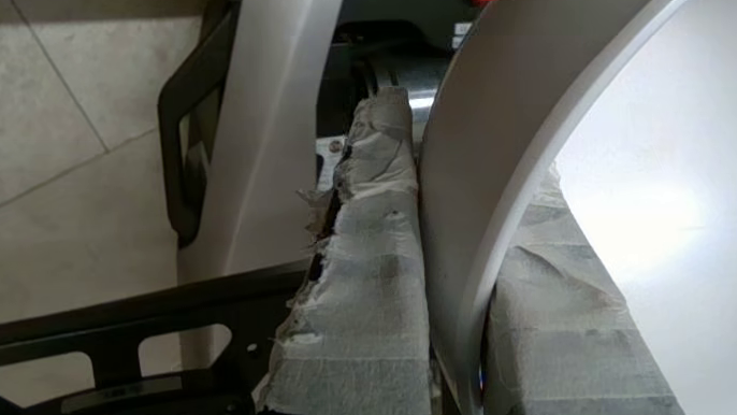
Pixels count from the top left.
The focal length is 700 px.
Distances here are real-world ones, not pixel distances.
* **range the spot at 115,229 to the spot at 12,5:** 29.1 cm.
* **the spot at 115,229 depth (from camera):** 87.9 cm.
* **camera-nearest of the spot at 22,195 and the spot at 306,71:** The spot at 306,71.
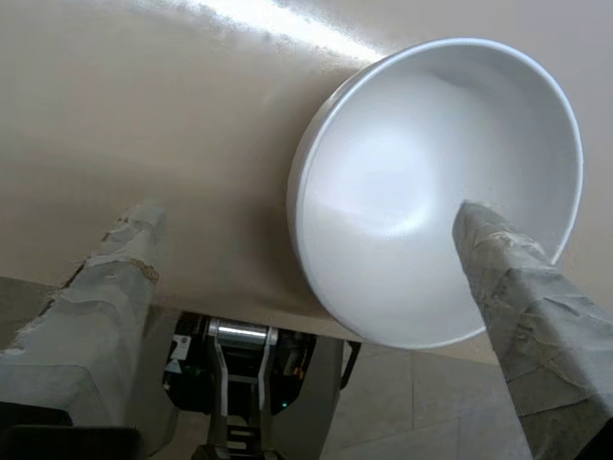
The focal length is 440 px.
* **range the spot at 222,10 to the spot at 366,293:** 13.1 cm.
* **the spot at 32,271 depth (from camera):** 18.7 cm.
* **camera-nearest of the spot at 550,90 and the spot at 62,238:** The spot at 550,90.
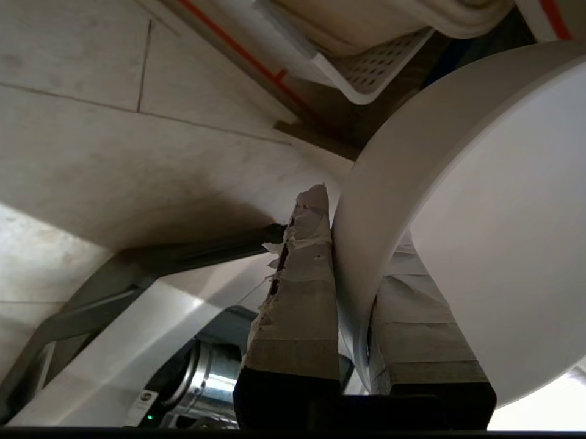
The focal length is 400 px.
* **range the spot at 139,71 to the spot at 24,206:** 26.2 cm.
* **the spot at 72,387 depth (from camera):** 46.6 cm.
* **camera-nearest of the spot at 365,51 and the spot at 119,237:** The spot at 365,51.
